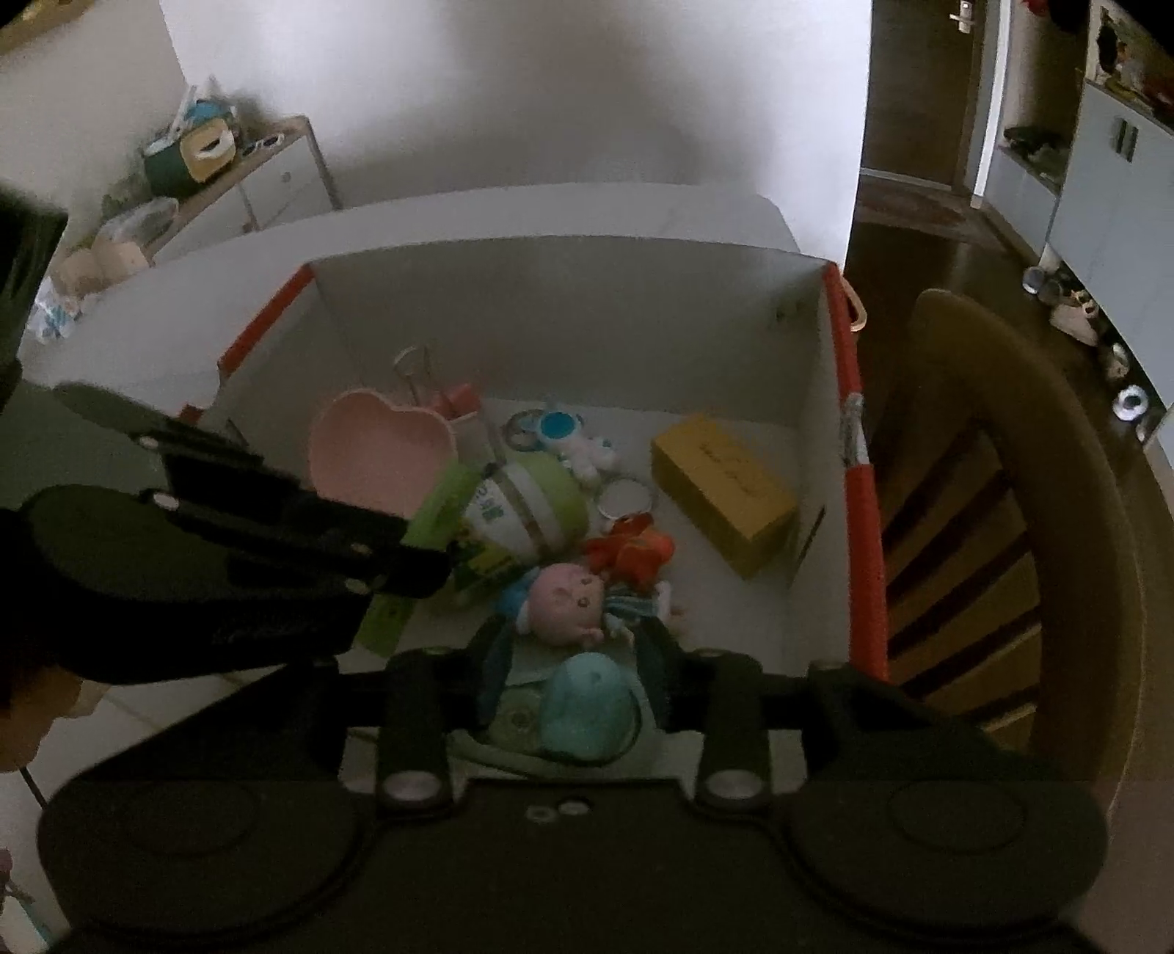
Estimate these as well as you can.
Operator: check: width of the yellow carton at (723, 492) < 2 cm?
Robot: no
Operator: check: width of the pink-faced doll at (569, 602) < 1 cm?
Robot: no
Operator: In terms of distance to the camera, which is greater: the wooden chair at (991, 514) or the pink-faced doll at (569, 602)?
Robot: The wooden chair is the farther one.
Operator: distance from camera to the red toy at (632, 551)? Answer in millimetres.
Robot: Close to 201 mm.
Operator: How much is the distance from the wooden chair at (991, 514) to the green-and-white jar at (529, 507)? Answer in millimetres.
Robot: It comes to 324 mm.
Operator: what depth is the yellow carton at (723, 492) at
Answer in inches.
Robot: About 8 in from the camera.
